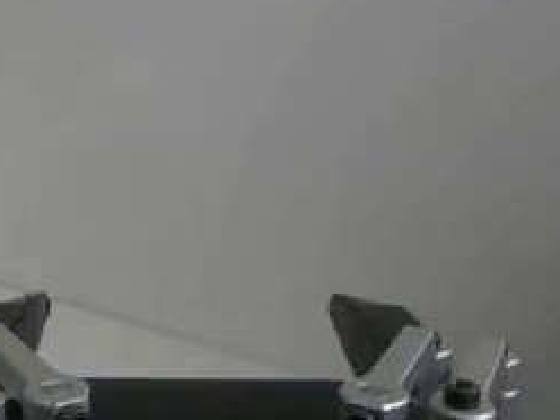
<question>What distance is there between the spot at (59, 292) and the spot at (283, 299)? Report lengths in cm. Just the number.</question>
<answer>18.5</answer>
<question>Of the spot at (283, 299) and the spot at (260, 3), which is a longer way from the camera?</question>
<answer>spot at (283, 299)</answer>
<question>is the spot at (351, 41) closer than 80 centimeters to the camera
Reply YES or NO.</question>
<answer>YES</answer>
<question>Estimate the distance from the camera to the spot at (344, 211). Report lengths in cm. Just the number.</question>
<answer>59.8</answer>
<question>Find the real distance, not the image one, between the spot at (260, 3) and the spot at (315, 290). Report lengths in cm. Just the number.</question>
<answer>23.4</answer>
<question>Checking: how far is the spot at (1, 143) from my camera right now? Report lengths in cm. Just the number.</question>
<answer>56.1</answer>
